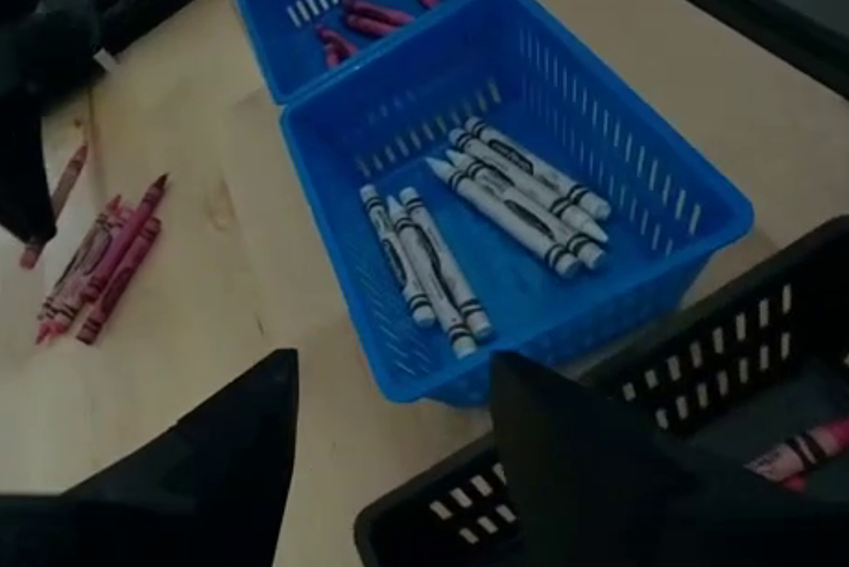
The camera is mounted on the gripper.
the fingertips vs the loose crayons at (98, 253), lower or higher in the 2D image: lower
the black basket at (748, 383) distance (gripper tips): 0.13 metres
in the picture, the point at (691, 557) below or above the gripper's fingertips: below
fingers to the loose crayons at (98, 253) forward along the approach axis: 0.24 metres
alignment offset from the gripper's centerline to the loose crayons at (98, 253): left: 0.16 metres; down: 0.05 metres
